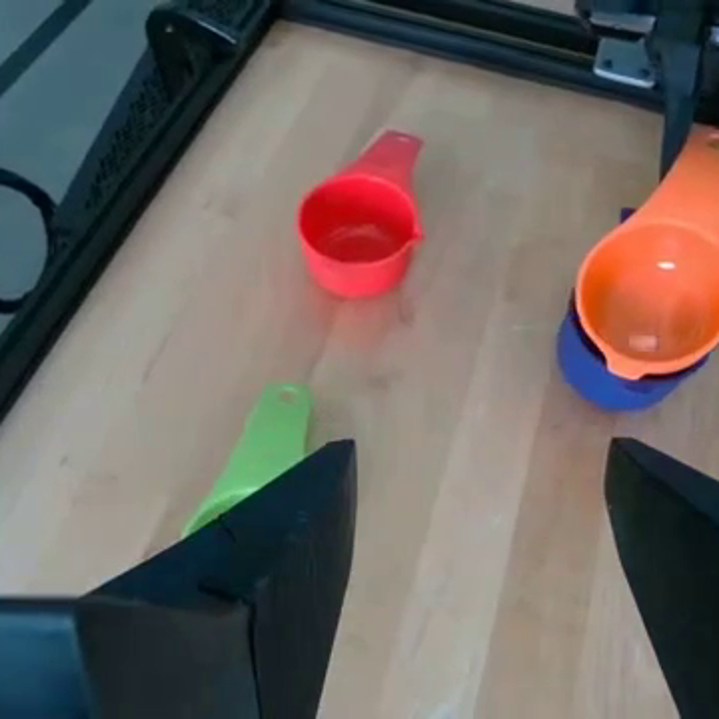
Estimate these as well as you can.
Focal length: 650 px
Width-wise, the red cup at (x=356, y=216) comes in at 76 mm.
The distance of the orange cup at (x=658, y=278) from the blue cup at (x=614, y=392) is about 67 mm.
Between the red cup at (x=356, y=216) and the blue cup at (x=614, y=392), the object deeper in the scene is the red cup.
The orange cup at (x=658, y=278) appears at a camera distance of 342 mm.
